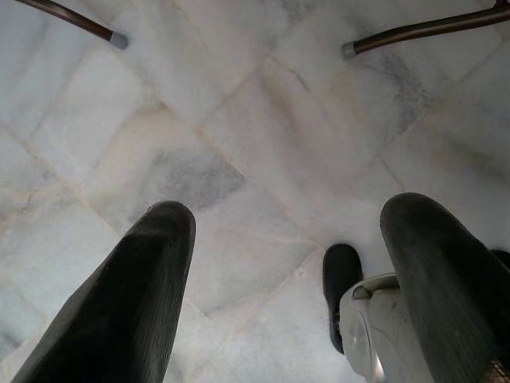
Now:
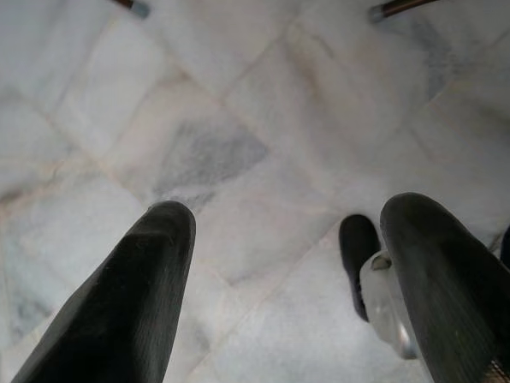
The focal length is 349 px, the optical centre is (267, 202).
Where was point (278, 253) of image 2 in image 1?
[254, 282]
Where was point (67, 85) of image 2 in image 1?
[45, 112]
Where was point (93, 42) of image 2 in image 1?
[73, 71]
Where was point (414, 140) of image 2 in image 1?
[387, 171]
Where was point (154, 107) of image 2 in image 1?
[132, 136]
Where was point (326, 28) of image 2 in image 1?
[301, 62]
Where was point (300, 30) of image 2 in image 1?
[277, 63]
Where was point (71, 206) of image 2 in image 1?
[45, 234]
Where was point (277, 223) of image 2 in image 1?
[253, 252]
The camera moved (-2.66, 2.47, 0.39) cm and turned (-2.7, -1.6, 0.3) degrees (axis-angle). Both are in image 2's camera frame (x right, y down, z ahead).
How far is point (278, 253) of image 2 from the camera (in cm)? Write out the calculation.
In image 1: (254, 282)
Lens distortion: small
Corrected for the turn = (254, 282) rotated by (2.7, 1.6, -0.3) degrees = (264, 265)
Disparity in x = 264 - 278 = -14 px
Pixels from centre = 264 - 267 = -3 px
Depth = (focal length * move right - pixels from centre * move ahead) / disparity = (349 * (-2.66) - (-3) * 0.39) / (-14) = (-928.34 - (-1.17)) / (-14) = -927.17 / (-14) = 66.2 cm
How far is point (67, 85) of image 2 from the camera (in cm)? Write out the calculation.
In image 1: (45, 112)
Lens distortion: small
Corrected for the turn = (45, 112) rotated by (2.7, 1.6, -0.3) degrees = (55, 97)
Disparity in x = 55 - 67 = -12 px
Pixels from centre = 55 - 267 = -212 px
Depth = (focal length * move right - pixels from centre * move ahead) / disparity = (349 * (-2.66) - (-212) * 0.39) / (-12) = (-928.34 - (-82.68)) / (-12) = -845.66 / (-12) = 70.5 cm
